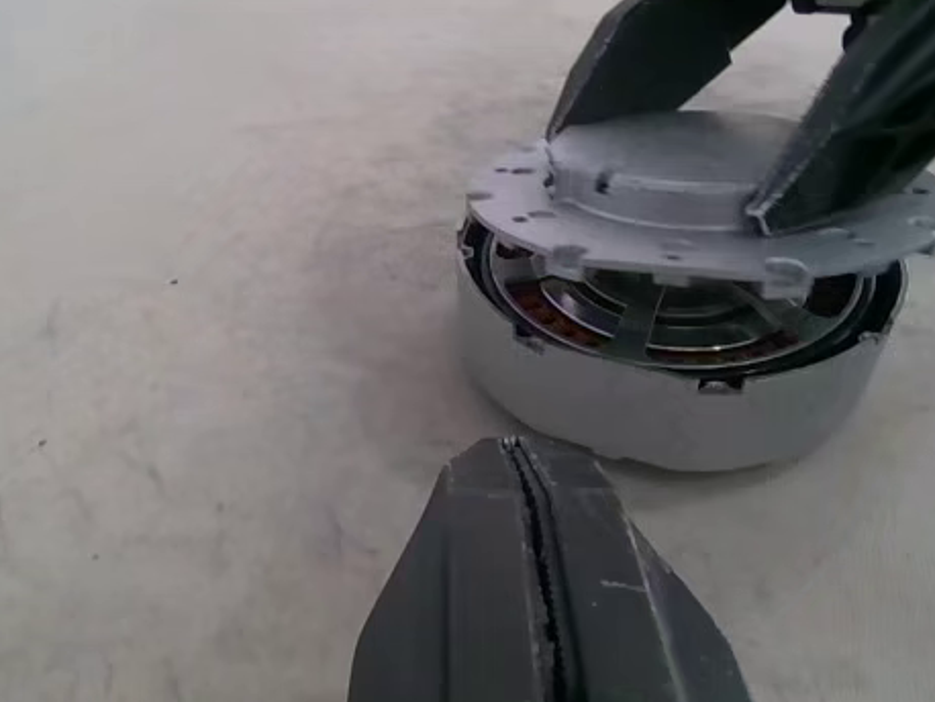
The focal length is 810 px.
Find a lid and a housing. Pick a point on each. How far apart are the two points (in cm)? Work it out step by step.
Lid: pixel (715, 207), depth ≈ 13.6 cm
Housing: pixel (664, 380), depth ≈ 12.5 cm
Difference across the image ≈ 3.2 cm
Depth difference = 13.6 − 12.5 = 1.1 cm
Total distance = √(difference across the image² + depth difference²) = √(3.2² + 1.1²) = 3.4 cm
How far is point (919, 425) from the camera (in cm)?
14.7
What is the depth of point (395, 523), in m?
0.135
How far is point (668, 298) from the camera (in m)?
0.138
